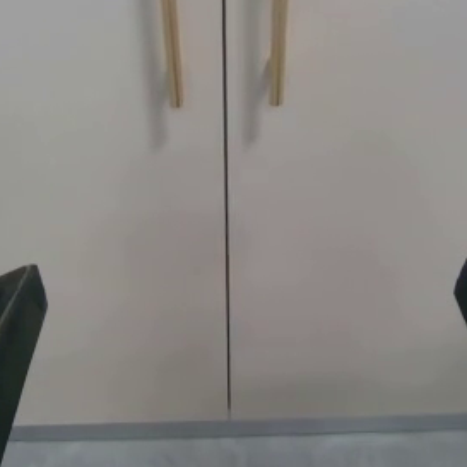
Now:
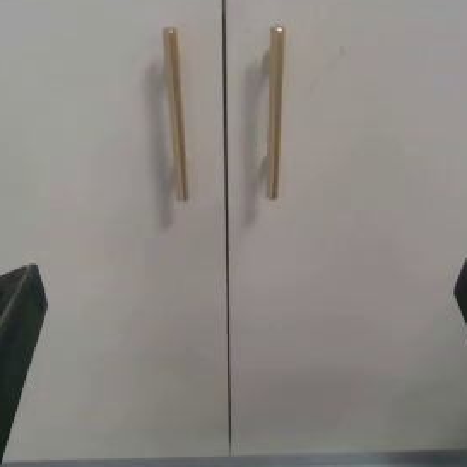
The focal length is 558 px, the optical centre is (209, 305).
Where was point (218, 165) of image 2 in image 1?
[214, 65]
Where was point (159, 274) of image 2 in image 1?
[151, 202]
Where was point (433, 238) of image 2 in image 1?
[453, 159]
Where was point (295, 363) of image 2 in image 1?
[299, 310]
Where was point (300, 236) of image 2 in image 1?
[305, 156]
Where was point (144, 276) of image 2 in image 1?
[134, 204]
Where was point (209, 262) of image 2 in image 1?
[205, 187]
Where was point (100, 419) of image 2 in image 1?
[89, 377]
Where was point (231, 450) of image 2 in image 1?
[231, 415]
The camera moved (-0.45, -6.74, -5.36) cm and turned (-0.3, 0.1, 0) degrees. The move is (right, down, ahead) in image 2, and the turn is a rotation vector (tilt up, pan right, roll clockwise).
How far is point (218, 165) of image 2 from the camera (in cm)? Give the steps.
Match in image 1: (214, 65)
Lens distortion: small
Corrected for the turn = (214, 65) rotated by (0.3, -0.1, 0) degrees = (213, 62)
Parallax in y = 62 − 165 = -103 px
Pixels from centre = 62 − 305 = -243 px
Depth = (focal length × move down − pixels from centre × move ahead) / parallax = (558 × (-6.74) − (-243) × (-5.36)) / (-103) = (-3760.92 − 1302.48) / (-103) = -5063.4 / (-103) = 49.2 cm
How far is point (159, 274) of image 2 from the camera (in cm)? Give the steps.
Match in image 1: (151, 202)
Lens distortion: small
Corrected for the turn = (151, 202) rotated by (0.3, -0.1, 0) degrees = (150, 199)
Parallax in y = 199 − 274 = -75 px
Pixels from centre = 199 − 305 = -106 px
Depth = (focal length × move down − pixels from centre × move ahead) / parallax = (558 × (-6.74) − (-106) × (-5.36)) / (-75) = (-3760.92 − 568.16) / (-75) = -4329.08 / (-75) = 57.7 cm
